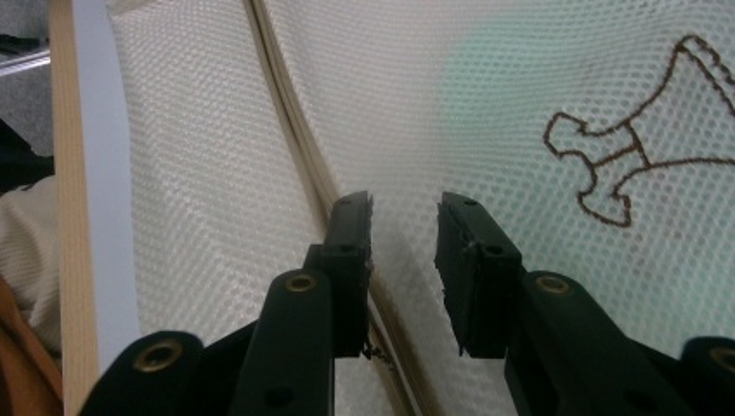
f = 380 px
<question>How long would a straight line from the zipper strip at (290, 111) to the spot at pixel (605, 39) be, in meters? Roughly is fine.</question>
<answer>The distance from the zipper strip at (290, 111) to the spot at pixel (605, 39) is 0.13 m.</answer>
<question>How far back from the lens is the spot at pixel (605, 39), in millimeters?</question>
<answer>Measured from the camera, the spot at pixel (605, 39) is 151 mm away.</answer>
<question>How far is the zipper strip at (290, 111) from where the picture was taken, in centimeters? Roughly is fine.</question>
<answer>The distance between the lens and the zipper strip at (290, 111) is 16 cm.</answer>
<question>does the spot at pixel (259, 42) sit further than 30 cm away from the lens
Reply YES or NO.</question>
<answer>NO</answer>
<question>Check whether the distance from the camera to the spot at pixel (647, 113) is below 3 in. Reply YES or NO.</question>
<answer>NO</answer>
